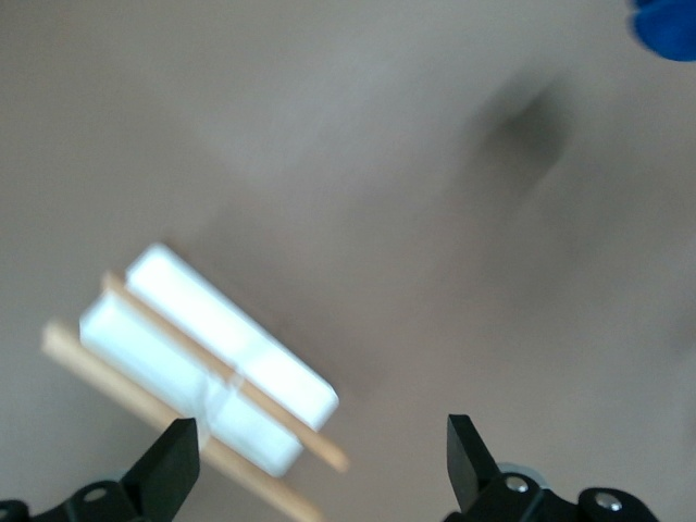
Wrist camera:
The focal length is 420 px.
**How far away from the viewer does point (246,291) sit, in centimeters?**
42.6 cm

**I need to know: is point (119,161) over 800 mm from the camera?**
no

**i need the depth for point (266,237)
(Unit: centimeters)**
42.9 cm

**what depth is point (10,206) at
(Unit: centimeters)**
36.7 cm

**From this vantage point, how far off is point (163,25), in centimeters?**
39.1 cm

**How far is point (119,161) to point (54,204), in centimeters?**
6.8 cm

